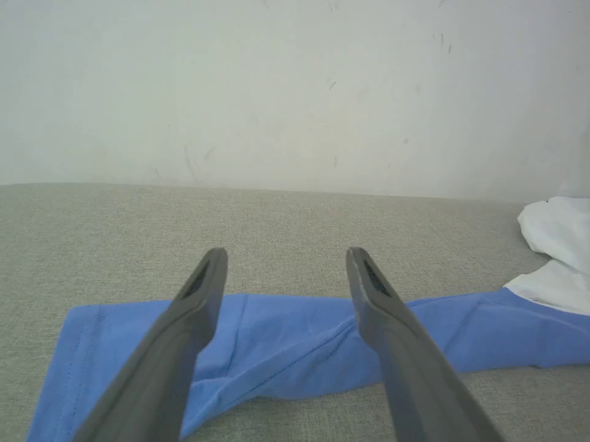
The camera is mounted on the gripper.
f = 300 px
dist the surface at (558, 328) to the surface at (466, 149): 45.6 cm
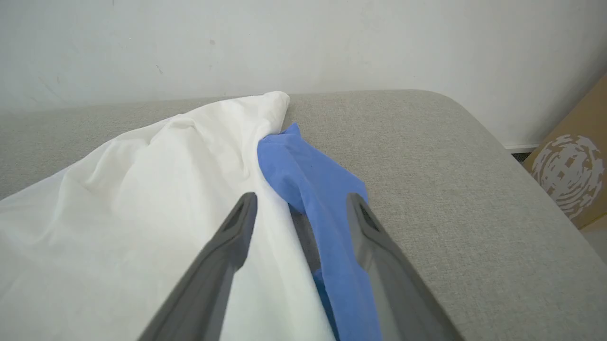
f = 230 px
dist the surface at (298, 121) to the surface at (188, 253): 21.8 cm
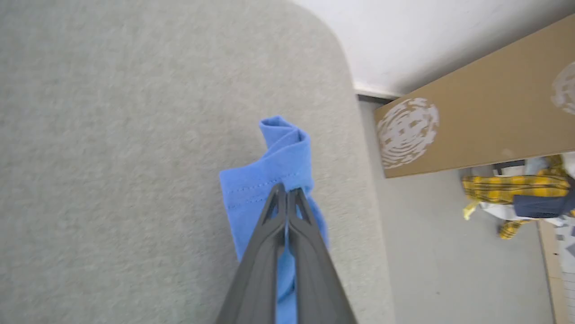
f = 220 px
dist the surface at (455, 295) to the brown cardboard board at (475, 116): 67.2 cm
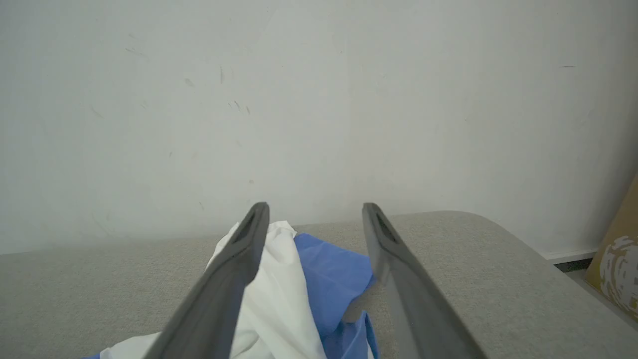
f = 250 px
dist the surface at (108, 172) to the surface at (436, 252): 65.0 cm
